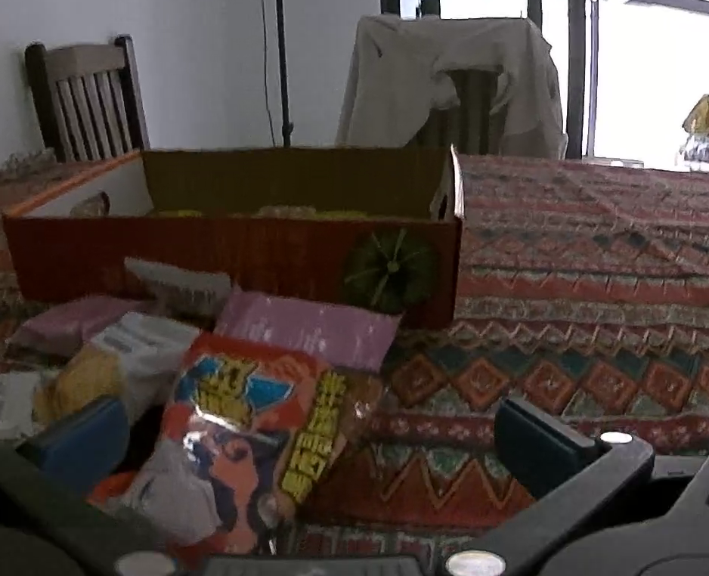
What's the distance to the spot at pixel (397, 540) from the camera position?
(1) 0.199 m (2) 0.343 m
1

What's the distance to the spot at pixel (6, 410) from the camera position?
(1) 0.055 m (2) 0.141 m (3) 0.228 m (4) 0.088 m
3

What's the distance to the spot at pixel (119, 99) from the camera position?
(1) 1.243 m (2) 4.059 m (3) 2.246 m
1

What's the distance to the spot at pixel (240, 89) from the camera position?
(1) 2.037 m (2) 3.514 m (3) 6.061 m (4) 1.181 m
1

What's the distance to the spot at pixel (666, 236) from the camera position?
(1) 0.268 m (2) 0.493 m (3) 1.671 m (4) 0.908 m
2

What's the distance to the spot at pixel (663, 305) from the camera position?
(1) 1.416 m (2) 0.184 m (3) 0.718 m (4) 0.364 m
4

What's the camera depth reading for the spot at pixel (244, 466)?
(1) 0.321 m (2) 0.177 m
2

